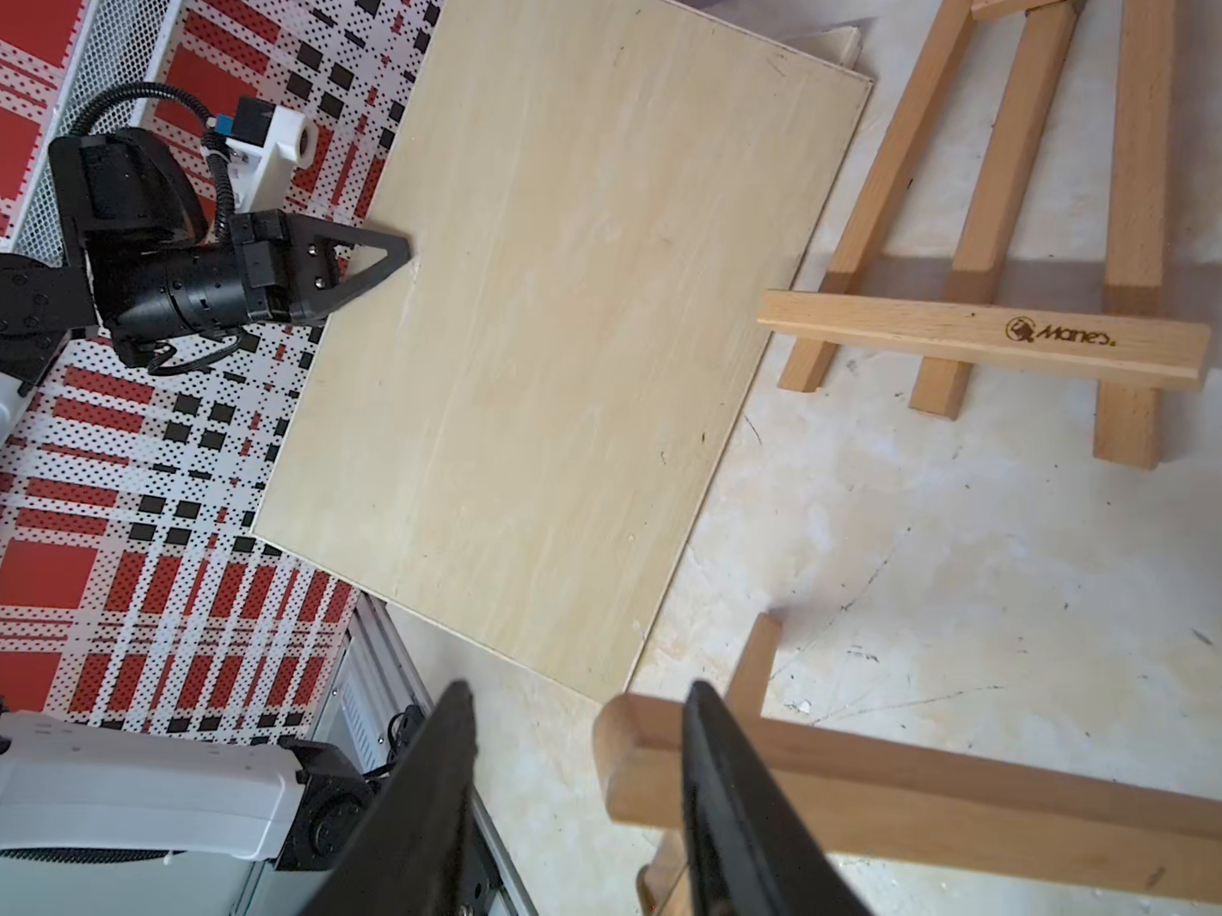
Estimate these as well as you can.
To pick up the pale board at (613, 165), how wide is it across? approximately 25.4 cm
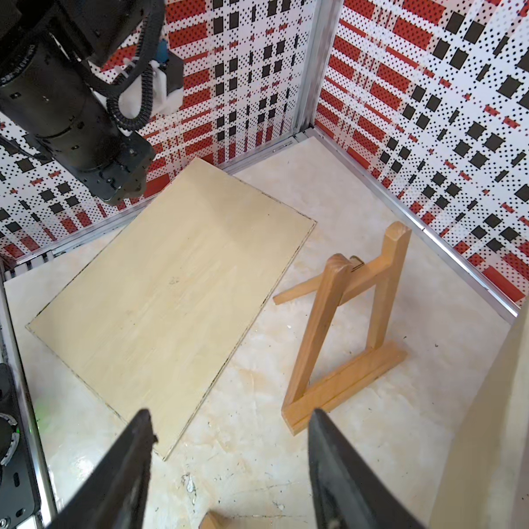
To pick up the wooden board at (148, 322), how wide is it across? approximately 29.8 cm
